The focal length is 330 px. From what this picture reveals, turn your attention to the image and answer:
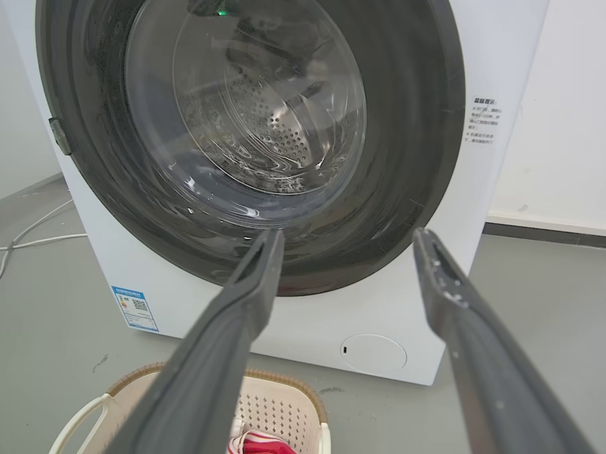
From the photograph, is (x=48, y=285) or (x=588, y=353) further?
(x=48, y=285)

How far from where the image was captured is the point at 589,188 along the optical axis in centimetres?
83.3

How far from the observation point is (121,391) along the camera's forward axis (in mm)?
481

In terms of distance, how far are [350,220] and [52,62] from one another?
0.392 meters

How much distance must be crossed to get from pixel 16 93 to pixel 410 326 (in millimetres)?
1341

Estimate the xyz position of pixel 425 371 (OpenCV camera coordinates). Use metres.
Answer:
(0.210, 0.250, 0.558)

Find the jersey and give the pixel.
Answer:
[260, 448]

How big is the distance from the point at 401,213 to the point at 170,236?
0.330m

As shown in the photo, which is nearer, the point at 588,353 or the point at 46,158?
the point at 588,353

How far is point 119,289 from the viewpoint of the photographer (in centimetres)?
65.8

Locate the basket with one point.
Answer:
[278, 405]

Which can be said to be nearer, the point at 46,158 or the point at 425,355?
the point at 425,355

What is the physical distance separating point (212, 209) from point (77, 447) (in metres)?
0.438

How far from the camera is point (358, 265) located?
1.391 feet

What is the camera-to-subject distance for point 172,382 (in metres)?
0.070

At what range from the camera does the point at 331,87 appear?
385 mm

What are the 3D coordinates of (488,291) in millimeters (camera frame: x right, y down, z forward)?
(462, 161, 788)

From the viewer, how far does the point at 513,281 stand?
814 millimetres

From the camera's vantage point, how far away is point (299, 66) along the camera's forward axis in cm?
39.0
